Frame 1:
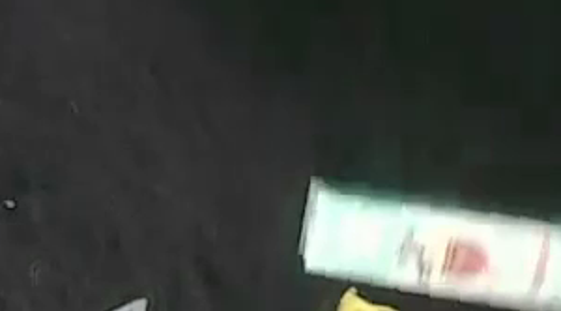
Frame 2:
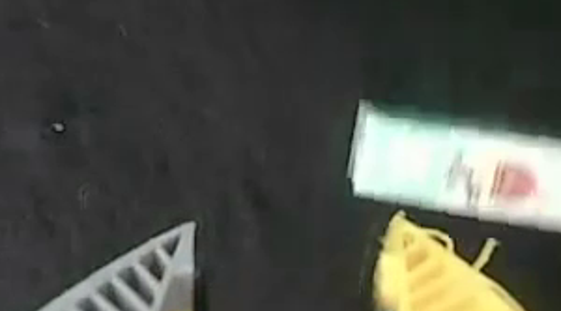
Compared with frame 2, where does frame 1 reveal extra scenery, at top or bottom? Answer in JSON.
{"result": "top"}
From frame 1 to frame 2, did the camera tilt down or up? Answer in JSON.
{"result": "down"}
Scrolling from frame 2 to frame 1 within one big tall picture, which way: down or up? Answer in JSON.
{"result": "up"}
